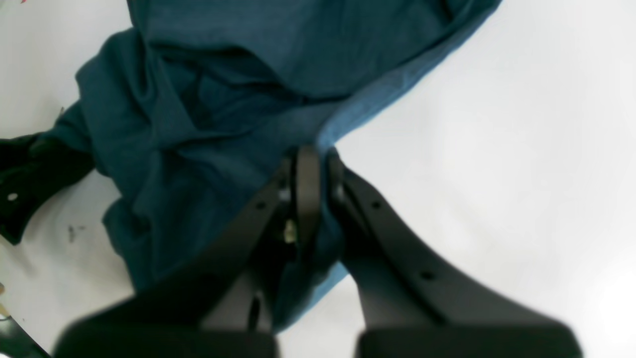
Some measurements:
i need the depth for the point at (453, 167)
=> Its depth is about 20.3 centimeters.
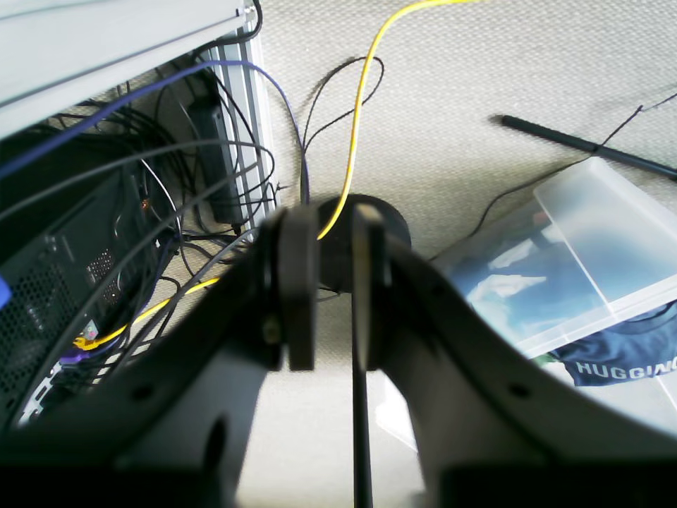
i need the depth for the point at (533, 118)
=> Its depth is about 63.5 centimeters.
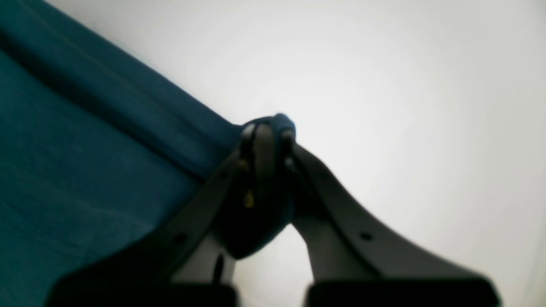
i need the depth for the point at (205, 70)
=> Its depth is about 23.6 centimeters.
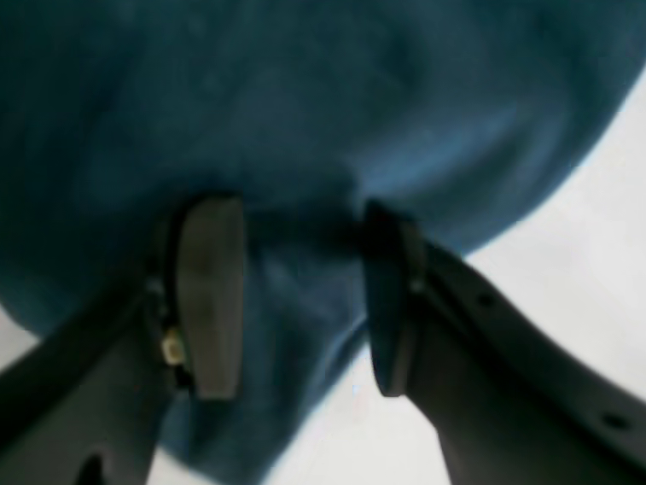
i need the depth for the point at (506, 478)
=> Its depth is about 6.7 centimeters.
